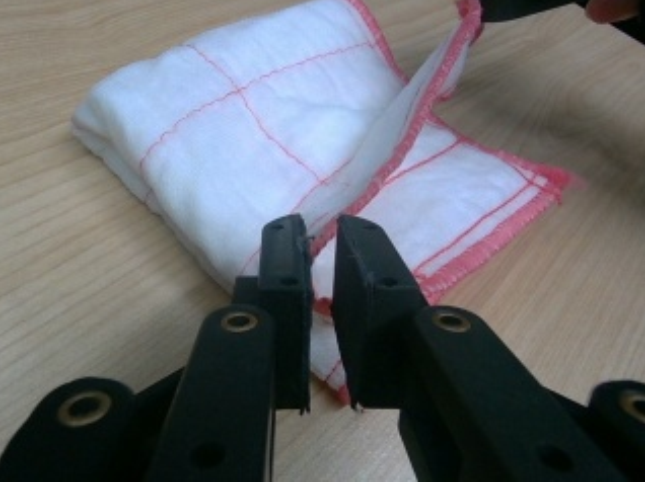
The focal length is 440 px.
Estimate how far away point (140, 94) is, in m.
0.143
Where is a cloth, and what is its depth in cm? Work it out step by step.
Pixel: (272, 122)
Opposite edges: (235, 25), (466, 272)
Size in the image = sqrt((466 - 235)^2 + (272 - 25)^2) = 338 px
Physical size: about 12.7 cm
Depth = focal length * physical size / size in the image = 440 * 12.7 / 338 = 16.5 cm
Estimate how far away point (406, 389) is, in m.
0.069
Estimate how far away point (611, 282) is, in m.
0.183
